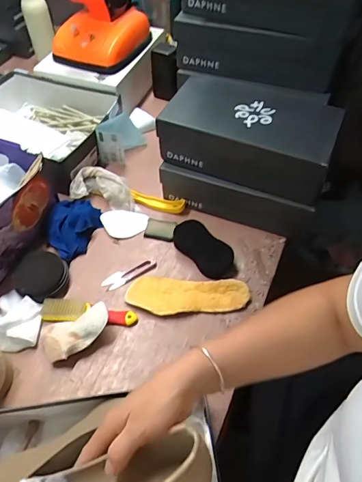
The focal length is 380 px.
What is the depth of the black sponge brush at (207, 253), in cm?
70.7
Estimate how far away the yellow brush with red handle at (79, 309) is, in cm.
64.2
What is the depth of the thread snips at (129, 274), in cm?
69.8
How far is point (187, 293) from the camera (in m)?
0.648
